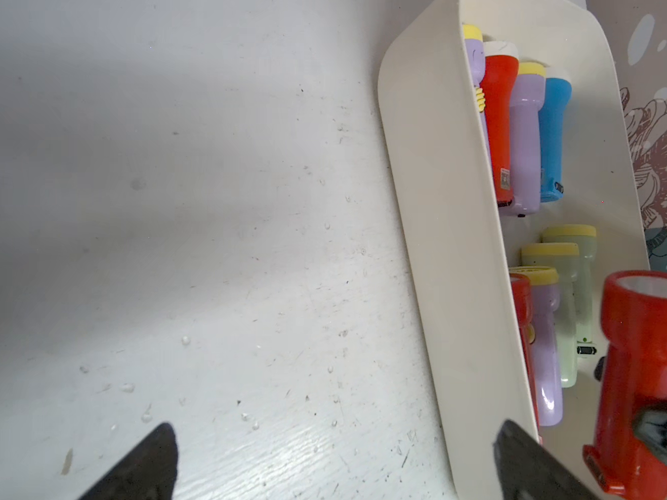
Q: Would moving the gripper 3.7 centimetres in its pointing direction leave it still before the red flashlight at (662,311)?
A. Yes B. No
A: A
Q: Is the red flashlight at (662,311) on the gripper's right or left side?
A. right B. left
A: A
